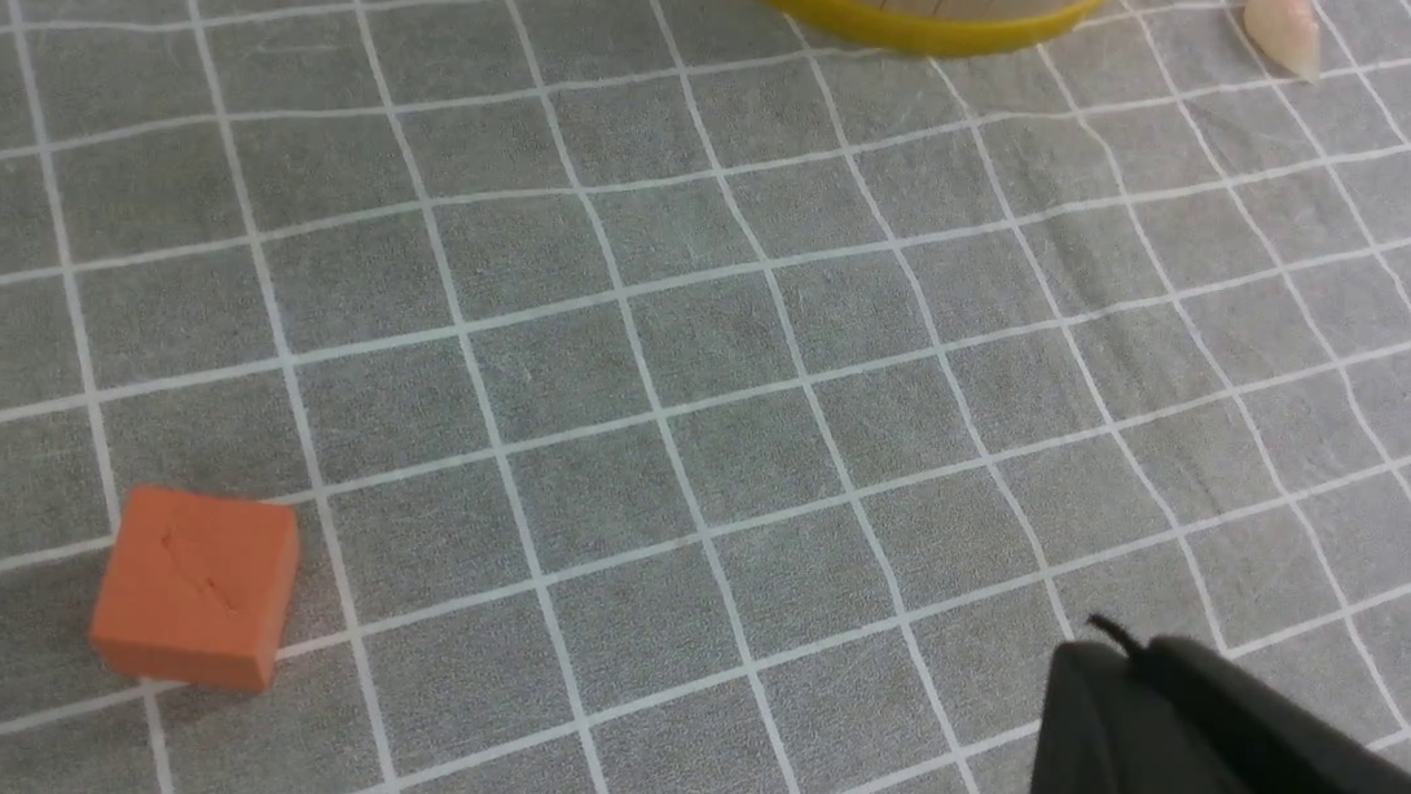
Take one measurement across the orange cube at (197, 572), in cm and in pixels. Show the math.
Real size ≈ 4.4 cm
Edge pixels: (181, 681), (209, 495)
Size in pixels = √((209 - 181)² + (681 - 495)²) = 188 px
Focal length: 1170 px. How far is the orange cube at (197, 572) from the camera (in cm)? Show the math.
Depth = focal length · real size / size in pixels = 1170 · 4.4 / 188 = 27.4 cm
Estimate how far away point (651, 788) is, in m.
0.297
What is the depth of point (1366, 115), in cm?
49.0
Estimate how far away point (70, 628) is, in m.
0.280
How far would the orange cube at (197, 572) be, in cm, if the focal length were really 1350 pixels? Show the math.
Depth = focal length · real size / size in pixels = 1350 · 4.4 / 188 = 31.6 cm
